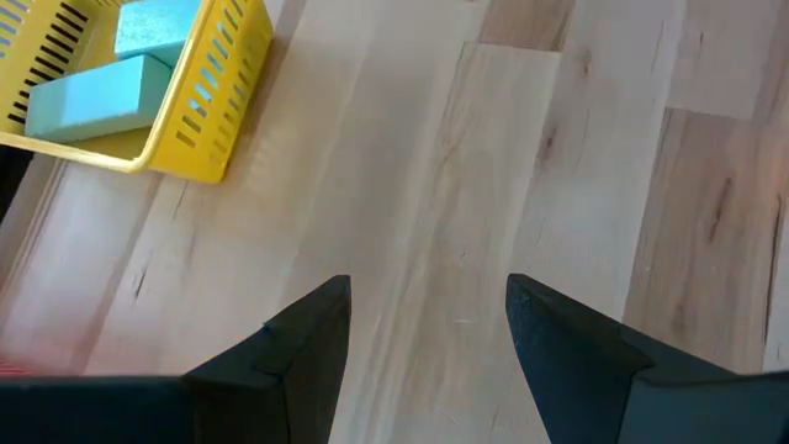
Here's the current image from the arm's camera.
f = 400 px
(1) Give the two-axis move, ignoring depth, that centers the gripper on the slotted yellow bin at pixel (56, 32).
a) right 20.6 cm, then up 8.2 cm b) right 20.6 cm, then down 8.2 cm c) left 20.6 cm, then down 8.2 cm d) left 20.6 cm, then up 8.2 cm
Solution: d
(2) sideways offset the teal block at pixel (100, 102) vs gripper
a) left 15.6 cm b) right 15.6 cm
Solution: a
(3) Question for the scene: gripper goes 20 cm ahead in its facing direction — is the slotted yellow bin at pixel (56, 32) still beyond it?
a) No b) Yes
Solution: a
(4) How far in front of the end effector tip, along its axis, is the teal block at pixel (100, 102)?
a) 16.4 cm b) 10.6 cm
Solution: b
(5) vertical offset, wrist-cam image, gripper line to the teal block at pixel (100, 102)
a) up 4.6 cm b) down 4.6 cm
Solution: a
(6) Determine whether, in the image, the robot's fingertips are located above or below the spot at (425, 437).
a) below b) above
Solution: b
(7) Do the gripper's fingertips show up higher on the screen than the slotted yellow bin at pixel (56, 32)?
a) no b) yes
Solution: a
